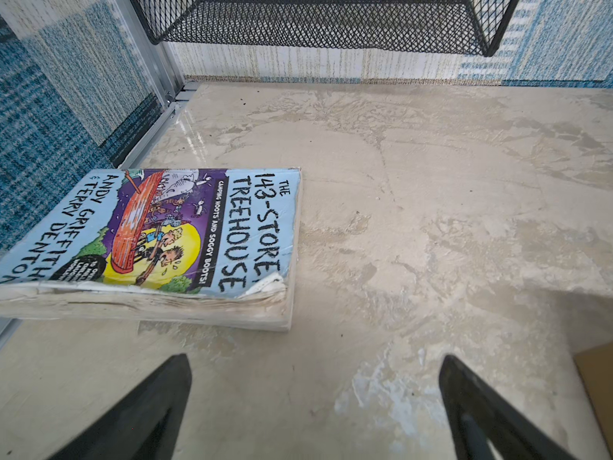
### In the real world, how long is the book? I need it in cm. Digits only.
20

